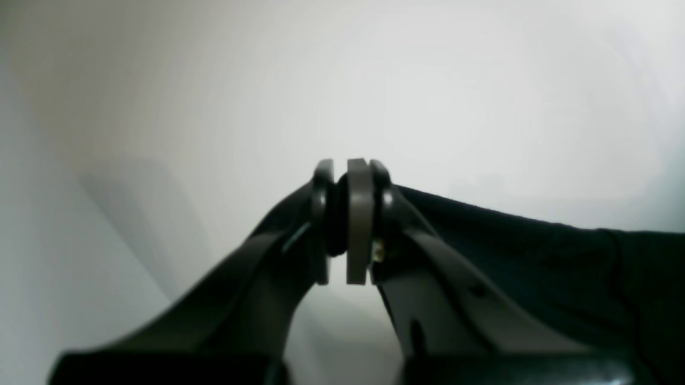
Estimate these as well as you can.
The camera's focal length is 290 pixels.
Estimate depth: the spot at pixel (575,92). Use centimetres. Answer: 40.8
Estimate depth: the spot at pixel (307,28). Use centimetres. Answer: 38.0
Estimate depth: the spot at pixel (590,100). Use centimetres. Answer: 41.1
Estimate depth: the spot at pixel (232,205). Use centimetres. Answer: 43.2
